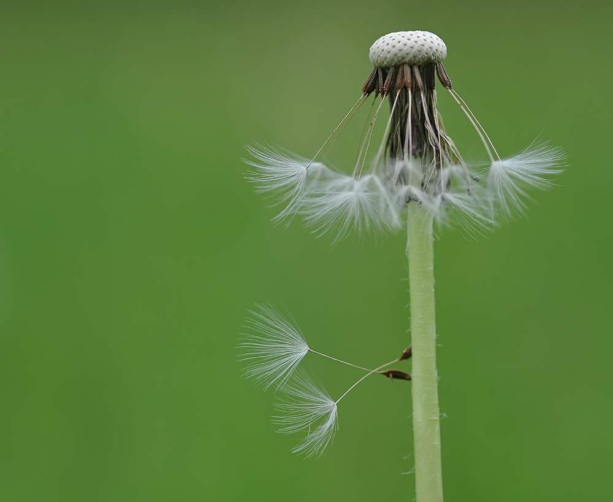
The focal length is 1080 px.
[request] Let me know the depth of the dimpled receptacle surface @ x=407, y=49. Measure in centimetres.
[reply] around 13.8 cm
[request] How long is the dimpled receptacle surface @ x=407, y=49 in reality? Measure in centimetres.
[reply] around 1.0 cm
